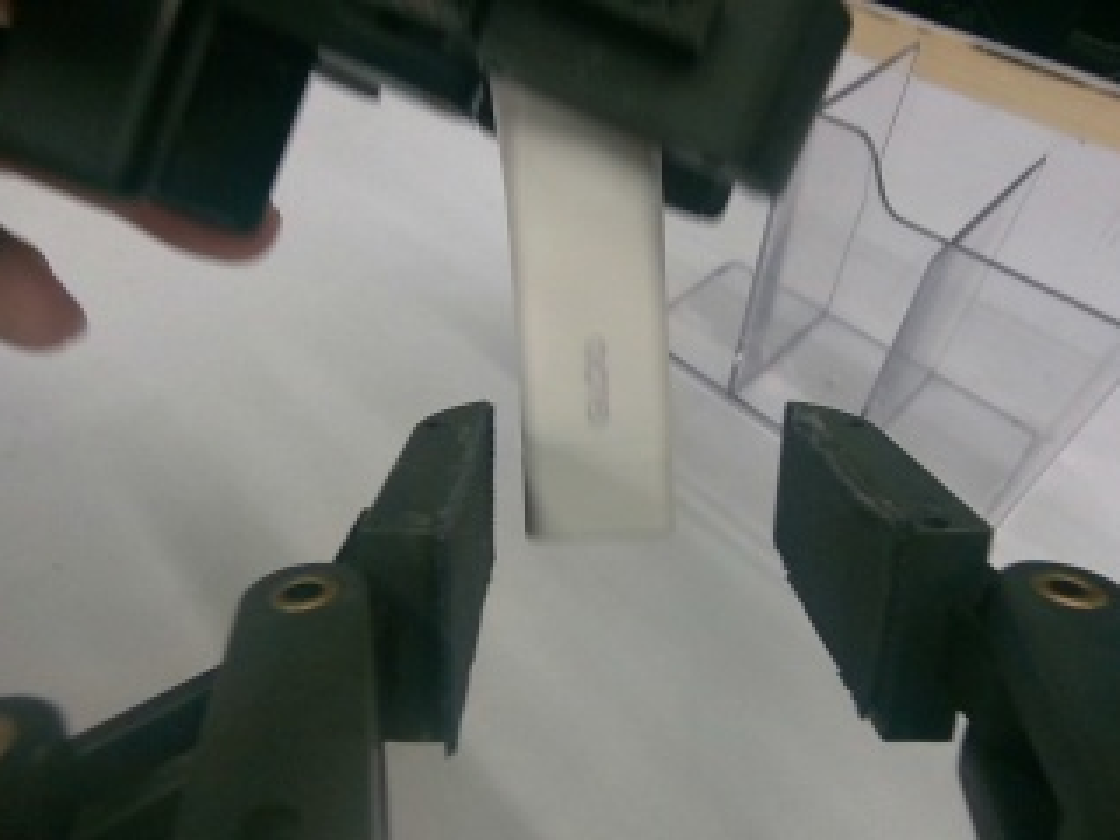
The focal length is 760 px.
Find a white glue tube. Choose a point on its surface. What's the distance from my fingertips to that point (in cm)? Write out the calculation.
Where the fingertips would meet: at (629, 463), depth ≈ 11.2 cm
White glue tube: at (582, 183), depth ≈ 10.9 cm
Ahead = object depth - fingertip depth = 10.9 - 11.2 = -0.3 cm
Right of the fingertips ≈ -0.7 cm
Down from the fingertips ≈ -4.0 cm
Distance = √(ahead² + right² + down²) = √((-0.3)² + (-0.7)² + (-4.0)²) = 4.1 cm
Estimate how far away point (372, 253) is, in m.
0.29
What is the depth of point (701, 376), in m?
0.25
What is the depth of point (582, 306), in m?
0.11
